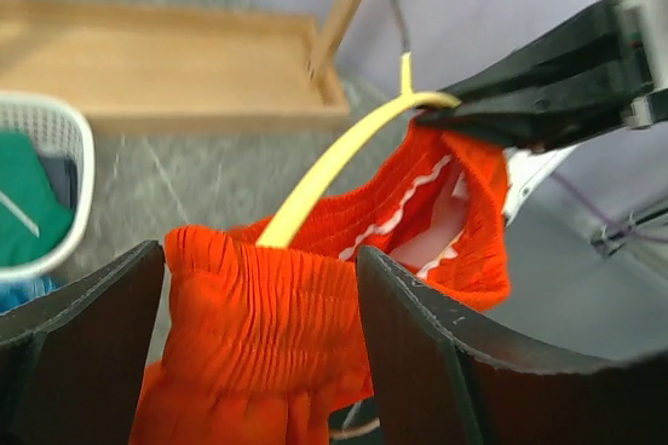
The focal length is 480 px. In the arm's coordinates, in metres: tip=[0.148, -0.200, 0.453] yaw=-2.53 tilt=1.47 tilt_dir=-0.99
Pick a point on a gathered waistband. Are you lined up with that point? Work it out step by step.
Gathered waistband: pixel (257, 328)
Spot straight below the gripper: (260, 253)
Gap right in the picture: about -0.001 m
Gap up in the picture: about -0.025 m
Picture right, in the arm's axes = (cos(yaw), sin(yaw)) = (cos(-2.53), sin(-2.53)) = (-0.819, -0.574)
Picture up, in the arm's axes = (-sin(yaw), cos(yaw)) = (0.574, -0.819)
Move = gap right * picture right + gap up * picture up = -0.001 * (-0.819, -0.574) + (-0.025) * (0.574, -0.819) = (-0.014, 0.021) m
New position = tip + move = (0.148, -0.200) + (-0.014, 0.021) = (0.134, -0.179) m
Distance to move = sqrt((-0.014)^2 + 0.021^2) = 0.025 m
Lined up (within 0.02 m)? 0.025 >= 0.02, so no
